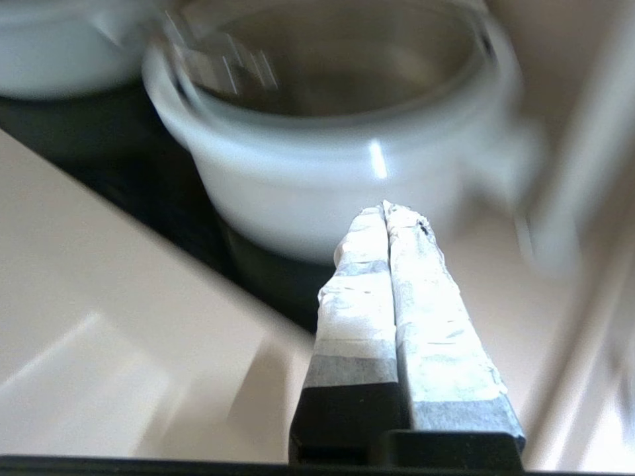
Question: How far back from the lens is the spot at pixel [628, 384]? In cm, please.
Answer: 29.8cm

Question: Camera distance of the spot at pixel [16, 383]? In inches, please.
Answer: 13.7in

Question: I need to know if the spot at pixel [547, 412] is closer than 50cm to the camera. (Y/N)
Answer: Y

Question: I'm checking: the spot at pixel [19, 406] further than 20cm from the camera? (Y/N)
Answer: Y

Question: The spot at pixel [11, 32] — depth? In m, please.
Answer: 0.512m

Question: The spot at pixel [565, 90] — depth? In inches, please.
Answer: 18.0in

